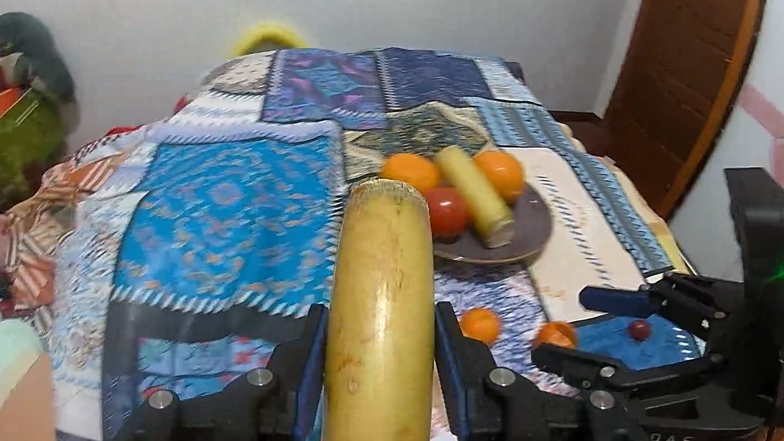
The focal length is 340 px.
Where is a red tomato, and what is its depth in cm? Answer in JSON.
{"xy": [447, 210], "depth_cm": 30.1}
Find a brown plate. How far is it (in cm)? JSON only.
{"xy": [533, 222], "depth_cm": 34.0}
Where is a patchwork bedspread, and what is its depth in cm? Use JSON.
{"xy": [199, 257], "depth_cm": 26.5}
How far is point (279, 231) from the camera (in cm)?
31.8
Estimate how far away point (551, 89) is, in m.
1.741
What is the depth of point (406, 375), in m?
0.089
